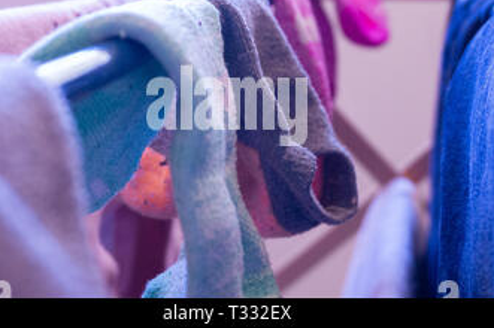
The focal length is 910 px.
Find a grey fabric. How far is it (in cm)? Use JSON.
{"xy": [276, 160], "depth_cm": 51.9}
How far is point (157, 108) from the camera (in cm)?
45.4
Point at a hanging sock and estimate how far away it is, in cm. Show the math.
Pixel: (190, 148)
Edges: (118, 8), (232, 294)
Size in pixels = sqrt((232 - 118)**2 + (294 - 8)**2) = 308 px
Real size ~ 14.3 cm
Distance = focal length * real size / size in pixels = 910 * 14.3 / 308 = 42.2 cm
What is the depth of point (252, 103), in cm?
51.3
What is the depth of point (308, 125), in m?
0.58
